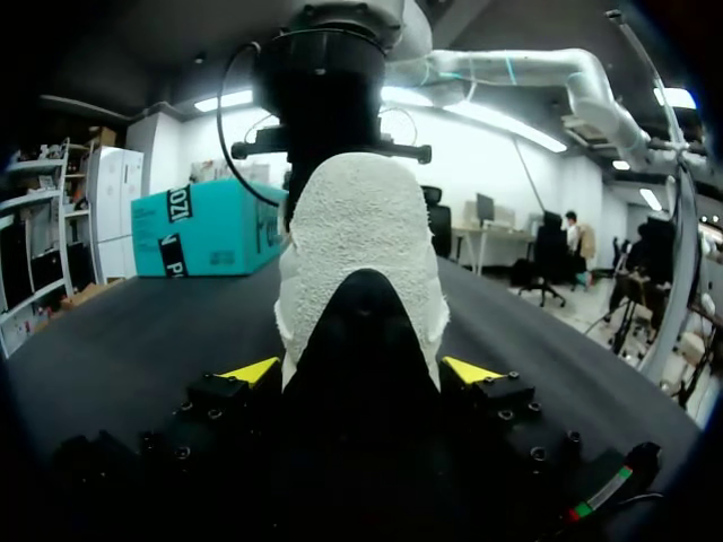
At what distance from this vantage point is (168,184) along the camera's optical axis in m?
2.466

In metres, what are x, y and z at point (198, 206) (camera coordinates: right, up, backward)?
(-0.268, 0.117, -0.306)

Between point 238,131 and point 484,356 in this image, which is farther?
point 238,131

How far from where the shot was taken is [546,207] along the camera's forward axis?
3.251m

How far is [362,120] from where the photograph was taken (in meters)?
0.121

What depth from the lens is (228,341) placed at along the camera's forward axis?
0.166m

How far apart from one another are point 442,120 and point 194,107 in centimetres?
371.0

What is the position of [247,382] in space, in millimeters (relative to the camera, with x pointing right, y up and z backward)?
(-37, -34, -65)

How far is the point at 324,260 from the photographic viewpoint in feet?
0.259

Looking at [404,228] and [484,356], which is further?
[484,356]

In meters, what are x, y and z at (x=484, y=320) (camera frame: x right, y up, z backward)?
(0.120, -0.042, -0.214)

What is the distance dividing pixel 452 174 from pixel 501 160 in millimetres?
992

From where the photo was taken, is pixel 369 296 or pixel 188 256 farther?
pixel 188 256

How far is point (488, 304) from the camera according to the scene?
25.8 centimetres

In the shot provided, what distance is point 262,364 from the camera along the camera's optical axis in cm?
8.5

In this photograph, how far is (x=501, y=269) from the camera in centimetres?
343.7

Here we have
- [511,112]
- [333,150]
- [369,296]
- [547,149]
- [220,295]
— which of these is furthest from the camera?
[547,149]

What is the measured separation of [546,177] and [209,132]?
565.6cm

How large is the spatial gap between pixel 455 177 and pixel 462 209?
0.472 meters

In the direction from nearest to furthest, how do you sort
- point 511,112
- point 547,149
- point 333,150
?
1. point 333,150
2. point 511,112
3. point 547,149

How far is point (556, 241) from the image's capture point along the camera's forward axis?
2481 millimetres

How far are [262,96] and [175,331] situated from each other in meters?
0.205

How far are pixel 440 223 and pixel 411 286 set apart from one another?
1983 millimetres
